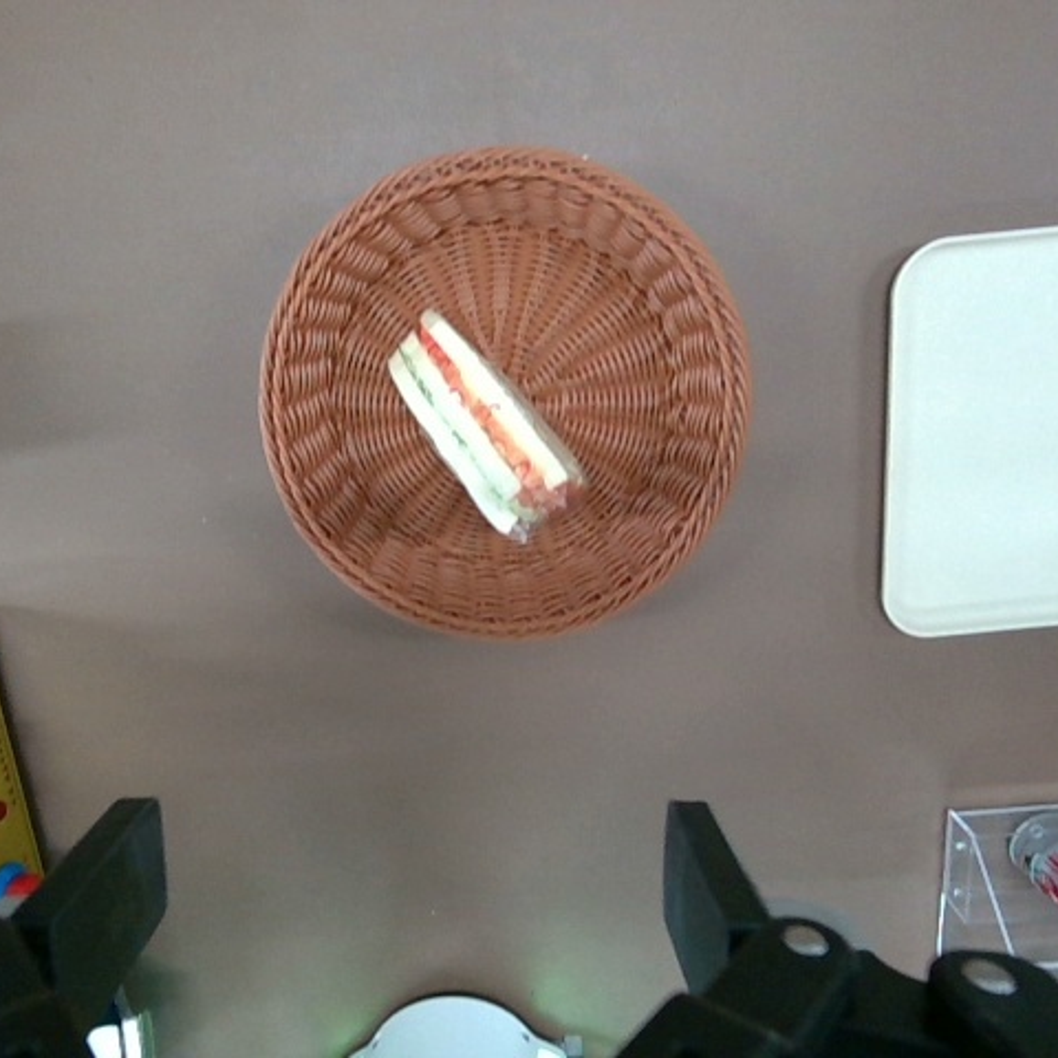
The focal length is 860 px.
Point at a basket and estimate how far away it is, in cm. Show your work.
Position in the image: (655, 554)
Edges: (261, 367), (748, 416)
Size in pixels = sqrt((748 - 261)**2 + (416 - 367)**2) = 489 px
True size ~ 28.9 cm
Depth = focal length * true size / size in pixels = 860 * 28.9 / 489 = 50.8 cm
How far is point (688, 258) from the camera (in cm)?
47.9
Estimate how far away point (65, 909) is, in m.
0.114
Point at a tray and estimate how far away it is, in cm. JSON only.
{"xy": [1039, 422], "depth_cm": 56.0}
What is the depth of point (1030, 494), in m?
0.573
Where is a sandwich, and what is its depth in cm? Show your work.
Position in the image: (483, 424)
Edges: (439, 455), (515, 394)
Size in pixels = sqrt((515 - 439)**2 + (455 - 394)**2) = 97 px
True size ~ 5.4 cm
Depth = focal length * true size / size in pixels = 860 * 5.4 / 97 = 47.9 cm
